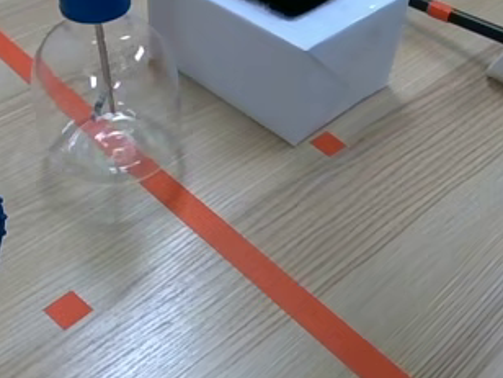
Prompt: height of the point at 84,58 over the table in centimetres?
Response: The point at 84,58 is 9.0cm above the table.

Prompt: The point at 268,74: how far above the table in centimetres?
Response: Relative to the table, the height of the point at 268,74 is 4.6cm.

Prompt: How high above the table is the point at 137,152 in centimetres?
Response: The point at 137,152 is 3.0cm above the table.

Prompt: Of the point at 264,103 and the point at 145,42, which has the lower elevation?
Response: Of the point at 264,103 and the point at 145,42, the point at 264,103 is lower.

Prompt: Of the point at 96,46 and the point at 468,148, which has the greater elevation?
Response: Of the point at 96,46 and the point at 468,148, the point at 96,46 is higher.

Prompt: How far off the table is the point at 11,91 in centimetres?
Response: The point at 11,91 is 0.0cm above the table.

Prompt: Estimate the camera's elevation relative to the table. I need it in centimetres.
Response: The lens's height over the table is 30.1cm.

